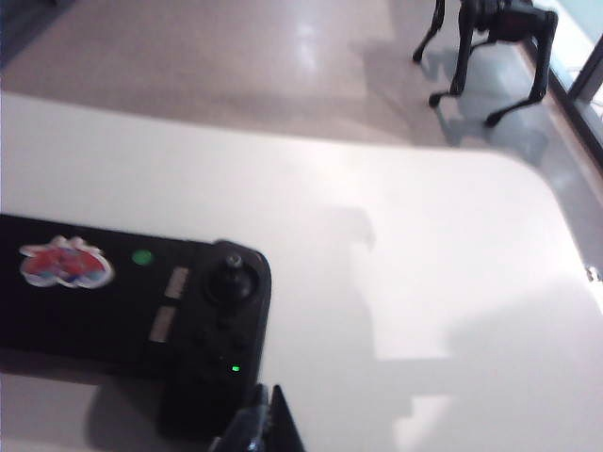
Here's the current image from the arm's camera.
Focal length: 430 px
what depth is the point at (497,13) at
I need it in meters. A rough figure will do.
approx. 1.38 m
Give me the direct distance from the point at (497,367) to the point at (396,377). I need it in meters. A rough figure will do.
approx. 0.06 m
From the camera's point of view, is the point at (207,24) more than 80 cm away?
yes
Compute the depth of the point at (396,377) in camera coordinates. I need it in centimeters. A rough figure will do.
approx. 25 cm
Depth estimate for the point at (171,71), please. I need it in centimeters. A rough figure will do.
approx. 170 cm
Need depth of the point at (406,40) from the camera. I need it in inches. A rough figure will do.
approx. 85 in
